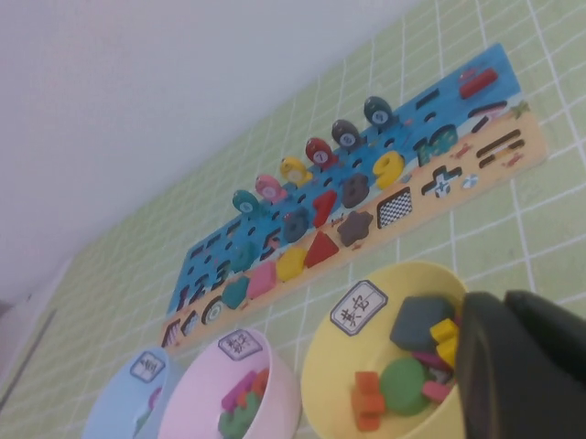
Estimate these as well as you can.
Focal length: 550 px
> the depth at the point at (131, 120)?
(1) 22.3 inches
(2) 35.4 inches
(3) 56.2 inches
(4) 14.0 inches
2
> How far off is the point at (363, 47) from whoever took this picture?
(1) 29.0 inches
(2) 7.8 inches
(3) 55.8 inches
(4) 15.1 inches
1
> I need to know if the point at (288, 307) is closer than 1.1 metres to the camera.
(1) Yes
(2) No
1
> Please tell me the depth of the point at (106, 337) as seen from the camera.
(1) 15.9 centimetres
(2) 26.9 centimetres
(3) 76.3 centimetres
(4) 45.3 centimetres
3
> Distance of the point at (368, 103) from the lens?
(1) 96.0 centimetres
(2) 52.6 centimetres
2
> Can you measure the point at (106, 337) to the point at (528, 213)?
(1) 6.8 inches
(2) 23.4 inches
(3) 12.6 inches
2
